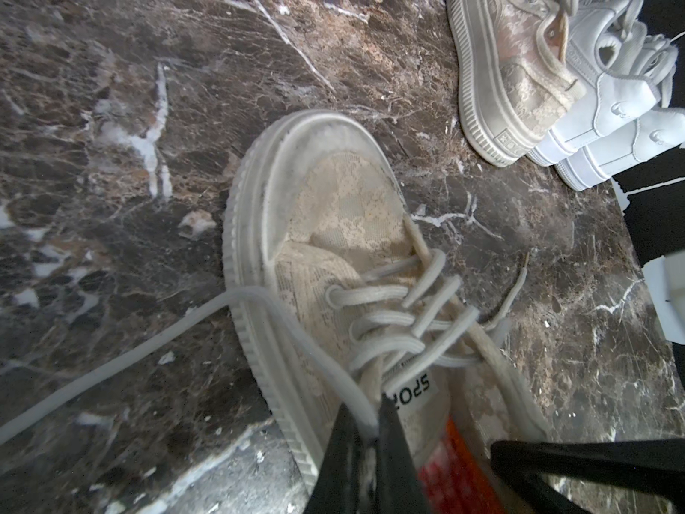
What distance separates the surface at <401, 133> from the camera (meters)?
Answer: 0.233
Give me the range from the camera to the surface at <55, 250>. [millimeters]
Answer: 121
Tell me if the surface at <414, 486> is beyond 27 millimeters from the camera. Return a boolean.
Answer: True
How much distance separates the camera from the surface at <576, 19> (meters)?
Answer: 0.285
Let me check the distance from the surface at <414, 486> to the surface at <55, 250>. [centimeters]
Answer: 15.0
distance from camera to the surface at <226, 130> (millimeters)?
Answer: 164
